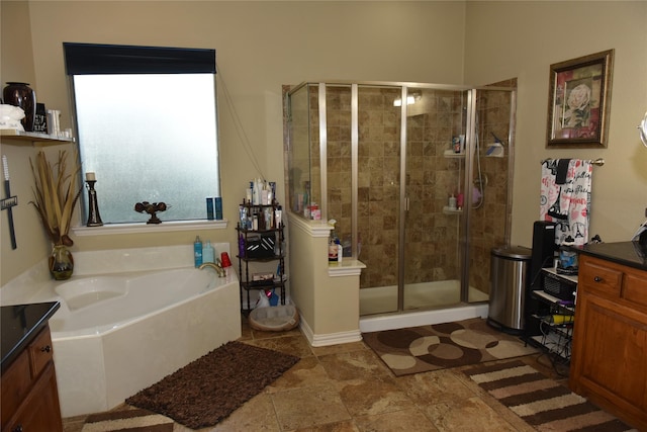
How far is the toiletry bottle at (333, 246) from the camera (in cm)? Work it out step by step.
Endpoints: (332, 231), (331, 261)
Real size: about 22.9 cm
Apparent size = sqrt((332 - 331)^2 + (261 - 231)^2) = 30 px
Focal length: about 430 px
Distance = focal length * real size / apparent size = 430 * 22.9 / 30 = 328.2 cm
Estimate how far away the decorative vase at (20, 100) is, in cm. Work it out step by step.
Endpoints: (25, 82), (25, 131)
Real size: about 29.9 cm
Apparent size = 131 - 82 = 49 px
Distance = focal length * real size / apparent size = 430 * 29.9 / 49 = 262.4 cm
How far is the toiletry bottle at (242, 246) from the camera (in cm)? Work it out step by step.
Endpoints: (241, 232), (242, 257)
Real size: about 21.6 cm
Apparent size = sqrt((242 - 241)^2 + (257 - 232)^2) = 25 px
Distance = focal length * real size / apparent size = 430 * 21.6 / 25 = 371.5 cm
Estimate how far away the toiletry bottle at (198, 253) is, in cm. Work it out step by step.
Endpoints: (197, 236), (198, 267)
Real size: about 27.7 cm
Apparent size = sqrt((198 - 197)^2 + (267 - 236)^2) = 31 px
Distance = focal length * real size / apparent size = 430 * 27.7 / 31 = 384.2 cm
